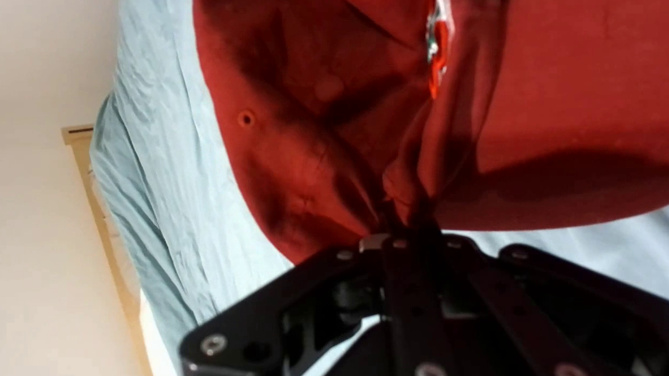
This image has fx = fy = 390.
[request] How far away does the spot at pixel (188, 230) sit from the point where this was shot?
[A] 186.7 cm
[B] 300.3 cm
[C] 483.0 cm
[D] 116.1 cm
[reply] D
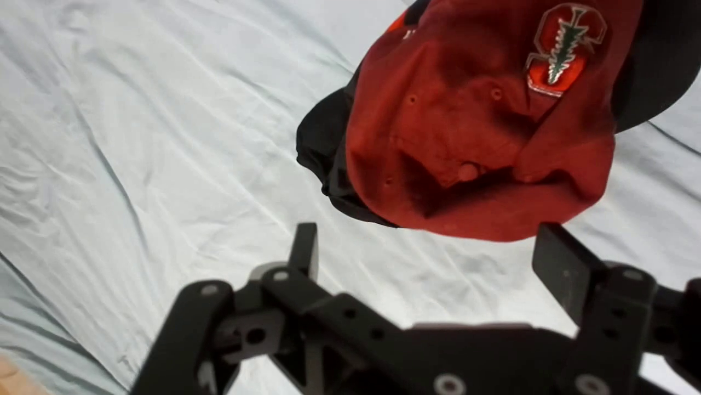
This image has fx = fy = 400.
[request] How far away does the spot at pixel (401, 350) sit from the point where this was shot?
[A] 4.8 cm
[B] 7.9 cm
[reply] B
